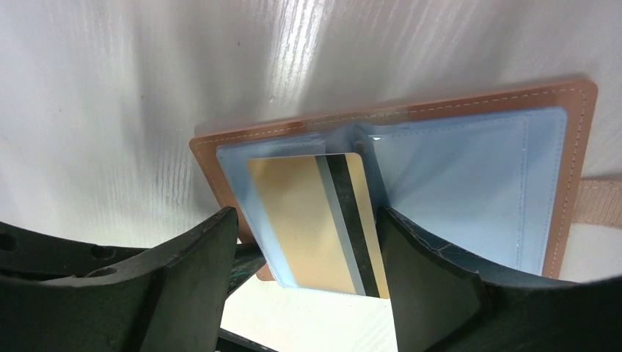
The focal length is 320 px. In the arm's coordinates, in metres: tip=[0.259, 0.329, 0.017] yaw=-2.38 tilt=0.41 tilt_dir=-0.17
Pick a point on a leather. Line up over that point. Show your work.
Leather: at (571, 94)
Going straight down, the gripper lands at: (306, 212)
Gap right in the picture: about 0.090 m
Gap up in the picture: about 0.061 m
Picture right, in the arm's axes = (cos(yaw), sin(yaw)) = (cos(-2.38), sin(-2.38)) = (-0.724, -0.690)
Picture up, in the arm's axes = (-sin(yaw), cos(yaw)) = (0.690, -0.724)
Move = gap right * picture right + gap up * picture up = 0.090 * (-0.724, -0.690) + 0.061 * (0.690, -0.724) = (-0.023, -0.106) m
Target = tip + move = (0.259, 0.329) + (-0.023, -0.106) = (0.236, 0.223) m
Distance to move = sqrt((-0.023)^2 + (-0.106)^2) = 0.108 m
Lined up to begin with (within 0.02 m)? 0.108 >= 0.02, so no
